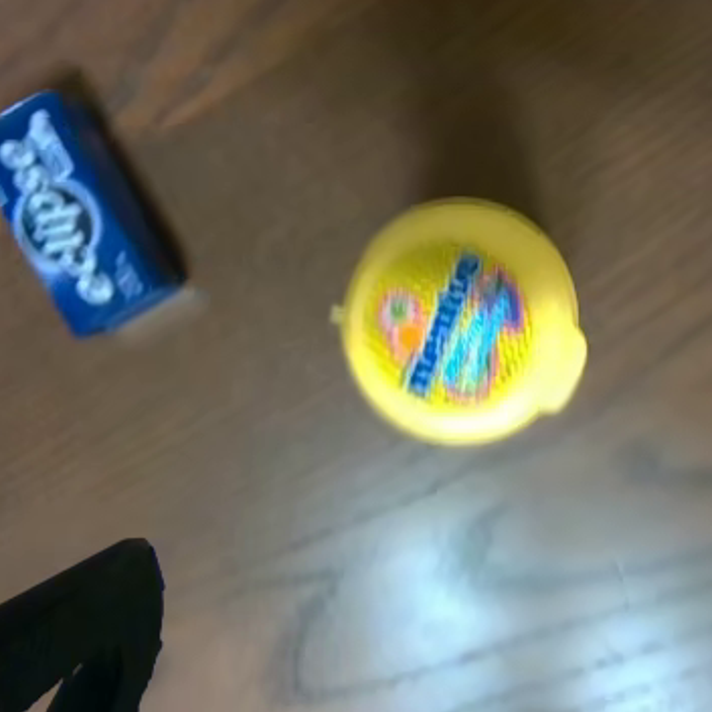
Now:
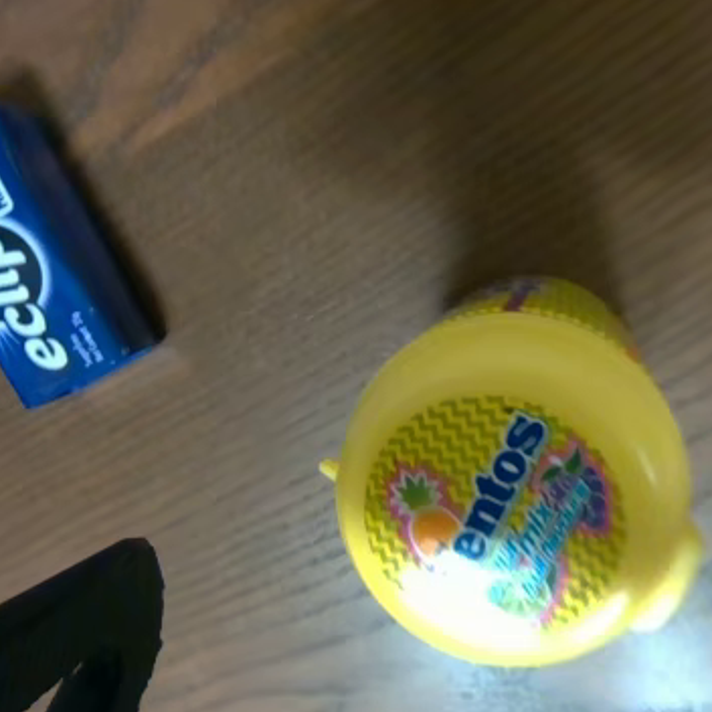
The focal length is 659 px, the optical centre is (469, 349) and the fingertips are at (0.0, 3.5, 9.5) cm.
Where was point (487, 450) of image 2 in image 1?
[444, 277]
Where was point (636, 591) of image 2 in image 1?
[543, 372]
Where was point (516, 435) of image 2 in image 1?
[462, 264]
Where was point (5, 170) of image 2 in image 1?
[66, 141]
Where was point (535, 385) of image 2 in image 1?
[472, 231]
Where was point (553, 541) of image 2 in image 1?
[486, 338]
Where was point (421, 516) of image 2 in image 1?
[401, 331]
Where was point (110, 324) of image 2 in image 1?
[146, 264]
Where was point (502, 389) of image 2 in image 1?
[452, 235]
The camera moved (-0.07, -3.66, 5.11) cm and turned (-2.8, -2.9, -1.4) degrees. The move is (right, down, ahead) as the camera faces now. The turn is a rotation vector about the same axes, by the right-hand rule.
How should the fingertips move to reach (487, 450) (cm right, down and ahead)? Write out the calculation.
In image 1: (444, 277)
Lens distortion: small
With the camera's turn undone = (444, 277) rotated by (2.8, 2.9, 1.4) degrees = (479, 244)
Parallax in y = 244 - 450 = -206 px
Pixels from centre = 244 - 349 = -105 px
Depth = (focal length * move down - pixels from centre * move ahead) / parallax = (659 * (-3.66) - (-105) * 5.11) / (-206) = (-2411.94 - (-536.55)) / (-206) = -1875.39 / (-206) = 9.1 cm
Right of the camera = (x - centre x) * depth / focal length = (487 - 469) * 9.1 / 659 = 0.2 cm
Down from the camera = (y - centre y) * depth / focal length = (450 - 349) * 9.1 / 659 = 1.4 cm
From the fingertips = (right, down, depth) - fingertips = (0.2, 1.4, 9.1) - (0.0, 3.5, 9.5) = (0.2, -2.1, -0.4) cm
Between the fingers? no
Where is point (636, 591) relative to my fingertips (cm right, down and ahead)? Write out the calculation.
In image 1: (543, 372)
Lens distortion: small
With the camera's turn undone = (543, 372) rotated by (2.8, 2.9, 1.4) degrees = (577, 342)
Parallax in y = 342 - 591 = -249 px
Pixels from centre = 342 - 349 = -7 px
Depth = (focal length * move down - pixels from centre * move ahead) / parallax = (659 * (-3.66) - (-7) * 5.11) / (-249) = (-2411.94 - (-35.77)) / (-249) = -2376.17 / (-249) = 9.5 cm
Right of the camera = (x - centre x) * depth / focal length = (636 - 469) * 9.5 / 659 = 2.4 cm
Down from the camera = (y - centre y) * depth / focal length = (591 - 349) * 9.5 / 659 = 3.5 cm
From the fingertips = (right, down, depth) - fingertips = (2.4, 3.5, 9.5) - (0.0, 3.5, 9.5) = (2.4, 0.0, 0.0) cm
Between the fingers? maybe
